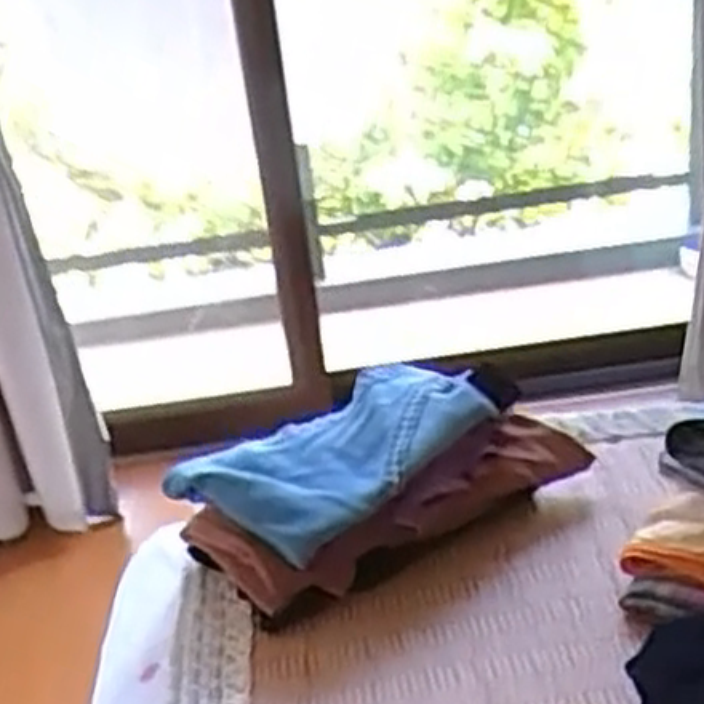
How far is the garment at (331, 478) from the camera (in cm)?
99.2
